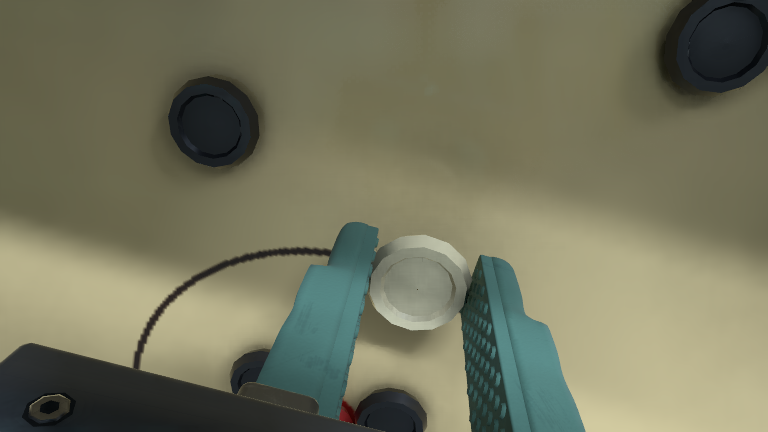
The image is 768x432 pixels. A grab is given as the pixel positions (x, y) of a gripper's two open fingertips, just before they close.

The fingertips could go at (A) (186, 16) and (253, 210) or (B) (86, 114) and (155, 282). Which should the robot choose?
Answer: A

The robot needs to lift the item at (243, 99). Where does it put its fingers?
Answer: [[172, 49], [262, 188]]

